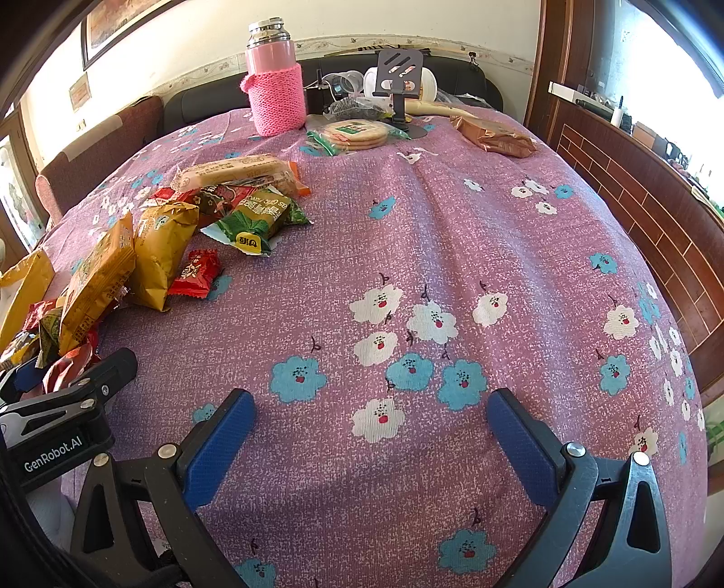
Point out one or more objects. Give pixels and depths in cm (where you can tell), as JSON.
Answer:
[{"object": "brown packet", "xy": [496, 136], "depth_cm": 24.2}, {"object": "wooden wall", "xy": [634, 181]}, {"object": "phone stand", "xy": [401, 77], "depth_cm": 25.2}, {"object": "knitted sleeve", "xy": [274, 86], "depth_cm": 25.4}]

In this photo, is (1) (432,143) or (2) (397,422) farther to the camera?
(1) (432,143)

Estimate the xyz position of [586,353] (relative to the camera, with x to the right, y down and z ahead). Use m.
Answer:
(0.111, 0.022, 0.110)

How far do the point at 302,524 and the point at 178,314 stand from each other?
0.432ft

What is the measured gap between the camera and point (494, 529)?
0.236 feet

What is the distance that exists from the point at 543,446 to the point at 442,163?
234 millimetres

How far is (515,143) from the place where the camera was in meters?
0.25

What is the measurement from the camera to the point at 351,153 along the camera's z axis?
0.25 metres

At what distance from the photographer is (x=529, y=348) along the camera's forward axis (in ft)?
0.38

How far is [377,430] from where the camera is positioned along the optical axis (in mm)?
100

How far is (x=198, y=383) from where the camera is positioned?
0.11 metres

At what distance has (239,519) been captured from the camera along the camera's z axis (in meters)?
0.08

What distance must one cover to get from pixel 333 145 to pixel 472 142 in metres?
0.16

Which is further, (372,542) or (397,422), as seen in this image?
(397,422)

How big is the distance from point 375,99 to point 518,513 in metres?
0.43

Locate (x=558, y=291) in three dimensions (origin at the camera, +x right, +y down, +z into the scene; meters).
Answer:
(0.109, -0.011, 0.135)

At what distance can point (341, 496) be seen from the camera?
0.09 metres

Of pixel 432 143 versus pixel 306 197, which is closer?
pixel 306 197
